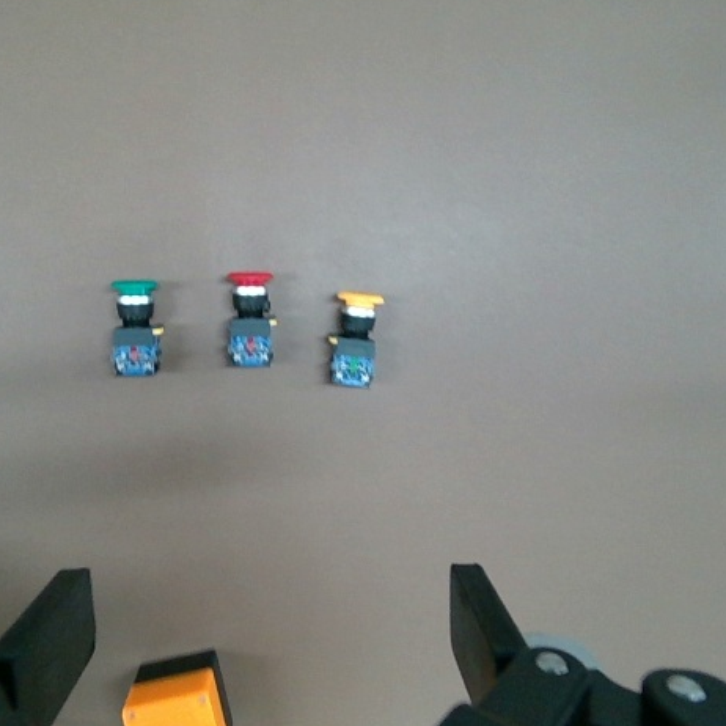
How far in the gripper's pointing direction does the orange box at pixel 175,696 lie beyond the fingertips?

Estimated 30.1 centimetres.

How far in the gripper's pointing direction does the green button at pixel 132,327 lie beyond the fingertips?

Estimated 34.0 centimetres.

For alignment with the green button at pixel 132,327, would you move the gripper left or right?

Left, as far as I can tell.

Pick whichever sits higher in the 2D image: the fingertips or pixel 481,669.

In the 2D image, the fingertips appear higher than pixel 481,669.

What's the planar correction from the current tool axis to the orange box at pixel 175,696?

It's 9.8 centimetres to the left and 25.4 centimetres down.

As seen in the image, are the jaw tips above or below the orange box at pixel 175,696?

The jaw tips appear above the orange box at pixel 175,696 in the image.

